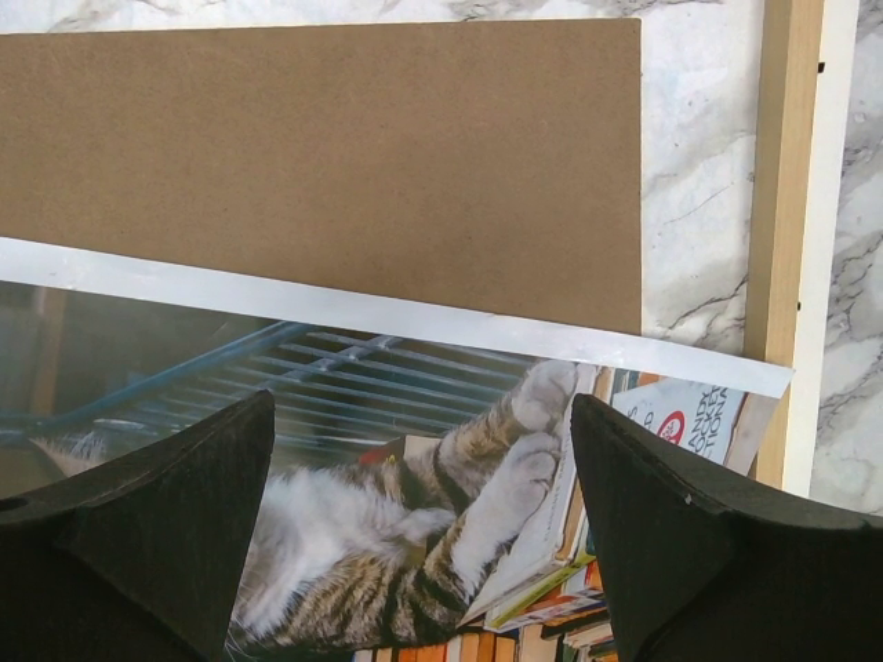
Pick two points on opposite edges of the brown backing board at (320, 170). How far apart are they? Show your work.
Real size ≈ 9.7 cm
Edge pixels: (320, 28), (320, 284)
Size in the image = 284 − 28 = 256 px
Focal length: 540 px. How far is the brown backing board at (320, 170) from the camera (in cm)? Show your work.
Distance = focal length × real size ÷ size in the image = 540 × 9.7 ÷ 256 = 20.5 cm
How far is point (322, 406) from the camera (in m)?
0.232
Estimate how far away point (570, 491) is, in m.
0.261
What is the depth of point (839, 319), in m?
0.271
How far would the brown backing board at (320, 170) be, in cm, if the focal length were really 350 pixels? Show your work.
Distance = focal length × real size ÷ size in the image = 350 × 9.7 ÷ 256 = 13.3 cm
